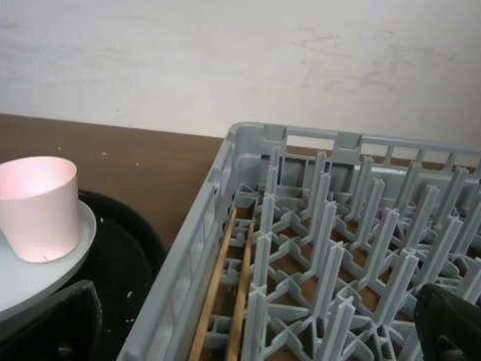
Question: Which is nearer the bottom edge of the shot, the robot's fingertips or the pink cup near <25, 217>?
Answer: the robot's fingertips

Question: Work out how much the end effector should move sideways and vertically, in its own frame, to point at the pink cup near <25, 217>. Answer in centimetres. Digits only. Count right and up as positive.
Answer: -19, -7

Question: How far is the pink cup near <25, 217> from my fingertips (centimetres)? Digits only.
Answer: 26

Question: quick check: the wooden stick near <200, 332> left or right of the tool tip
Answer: left

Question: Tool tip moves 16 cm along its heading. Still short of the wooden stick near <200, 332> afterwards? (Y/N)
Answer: N

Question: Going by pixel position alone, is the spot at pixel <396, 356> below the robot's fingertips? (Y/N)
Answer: Y

